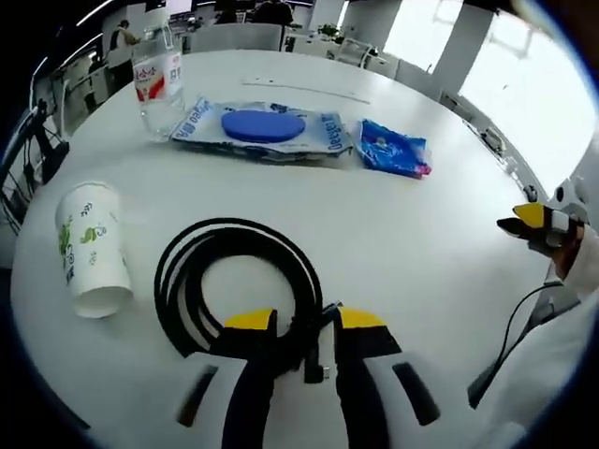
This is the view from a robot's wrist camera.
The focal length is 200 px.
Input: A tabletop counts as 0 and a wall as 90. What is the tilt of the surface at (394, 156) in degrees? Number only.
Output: 9
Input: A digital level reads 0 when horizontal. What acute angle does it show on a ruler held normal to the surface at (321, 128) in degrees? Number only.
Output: 61
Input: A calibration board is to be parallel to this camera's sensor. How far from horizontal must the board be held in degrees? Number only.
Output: 34
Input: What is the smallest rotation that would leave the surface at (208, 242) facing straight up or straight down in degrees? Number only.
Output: 9
